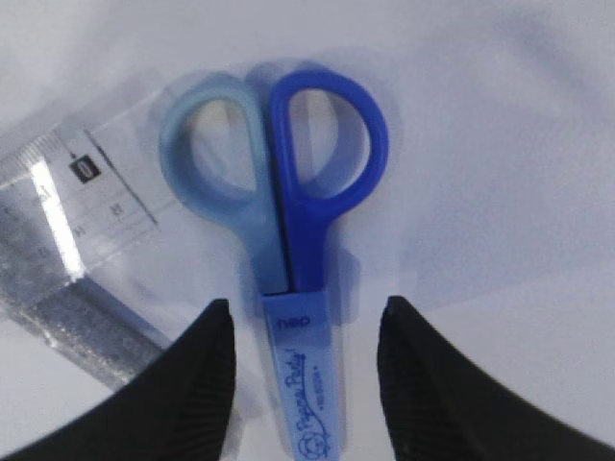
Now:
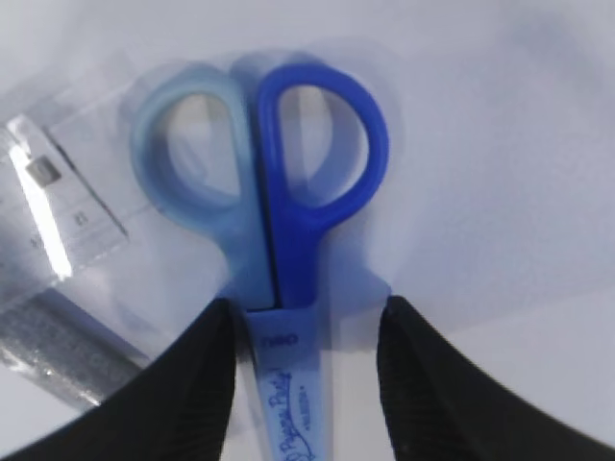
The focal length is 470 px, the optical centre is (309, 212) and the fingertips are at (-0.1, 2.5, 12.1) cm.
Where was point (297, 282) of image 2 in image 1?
[308, 267]
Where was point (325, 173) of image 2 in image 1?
[332, 168]
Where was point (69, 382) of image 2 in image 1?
[104, 362]
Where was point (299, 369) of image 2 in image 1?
[312, 350]
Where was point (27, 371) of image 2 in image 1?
[66, 350]
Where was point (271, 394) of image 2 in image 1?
[287, 374]
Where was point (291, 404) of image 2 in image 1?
[306, 384]
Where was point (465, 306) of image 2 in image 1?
[465, 290]
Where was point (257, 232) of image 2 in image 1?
[271, 224]
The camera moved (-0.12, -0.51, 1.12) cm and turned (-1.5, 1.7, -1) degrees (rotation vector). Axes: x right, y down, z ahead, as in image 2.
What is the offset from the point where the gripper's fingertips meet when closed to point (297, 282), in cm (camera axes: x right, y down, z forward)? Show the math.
Match in image 1: (308, 267)
Lens distortion: small
With the camera's turn undone = (308, 267) rotated by (1.5, -1.7, 1) degrees = (293, 254)
Disparity in y = 254 − 282 = -28 px
Pixels from centre = 254 − 212 = 42 px
Depth = (focal length × move down − pixels from centre × move ahead) ÷ disparity = (470 × (-0.51) − 42 × 1.12) ÷ (-28) = (-239.7 − 47.04) ÷ (-28) = -286.74 ÷ (-28) = 10.2 cm
Right of the camera = (x − centre x) × depth ÷ focal length = (297 − 309) × 10.2 ÷ 470 = -0.3 cm
Down from the camera = (y − centre y) × depth ÷ focal length = (282 − 212) × 10.2 ÷ 470 = 1.5 cm
Offset = (right, down, depth) − fingertips = (-0.3, 1.5, 10.2) − (-0.1, 2.5, 12.1) = (-0.2, -1.0, -1.9) cm
Is that point where the fingertips would close? maybe
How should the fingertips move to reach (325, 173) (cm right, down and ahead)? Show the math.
Match in image 1: (332, 168)
Lens distortion: small
With the camera's turn undone = (332, 168) rotated by (1.5, -1.7, 1) degrees = (319, 156)
Disparity in y = 156 − 173 = -17 px
Pixels from centre = 156 − 212 = -56 px
Depth = (focal length × move down − pixels from centre × move ahead) ÷ disparity = (470 × (-0.51) − (-56) × 1.12) ÷ (-17) = (-239.7 − (-62.72)) ÷ (-17) = -176.98 ÷ (-17) = 10.4 cm
Right of the camera = (x − centre x) × depth ÷ focal length = (325 − 309) × 10.4 ÷ 470 = 0.4 cm
Down from the camera = (y − centre y) × depth ÷ focal length = (173 − 212) × 10.4 ÷ 470 = -0.9 cm
Offset = (right, down, depth) − fingertips = (0.4, -0.9, 10.4) − (-0.1, 2.5, 12.1) = (0.5, -3.4, -1.7) cm
Is that point where the fingertips would close? no
